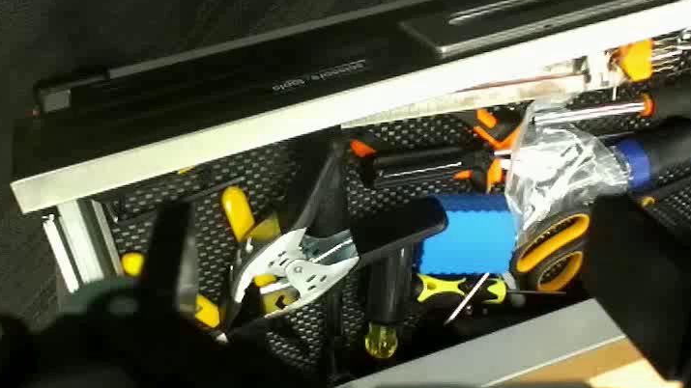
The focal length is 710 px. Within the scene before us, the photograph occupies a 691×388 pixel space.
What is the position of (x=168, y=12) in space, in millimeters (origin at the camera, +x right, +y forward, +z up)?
(-334, 1323, 344)

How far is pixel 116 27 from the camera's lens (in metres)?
1.307

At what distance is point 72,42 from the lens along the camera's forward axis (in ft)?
4.246

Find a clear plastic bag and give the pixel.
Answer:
[562,168]

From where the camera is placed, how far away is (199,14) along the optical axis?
1.344 metres

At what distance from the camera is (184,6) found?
4.356ft

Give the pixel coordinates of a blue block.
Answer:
(473, 236)

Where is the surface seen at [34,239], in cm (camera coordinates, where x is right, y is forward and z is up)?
(-65.4, 144.5, -9.6)

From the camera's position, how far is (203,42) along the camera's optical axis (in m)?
1.370

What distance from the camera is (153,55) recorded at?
1353mm

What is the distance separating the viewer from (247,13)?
53.96 inches

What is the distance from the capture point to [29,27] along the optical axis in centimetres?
125.7
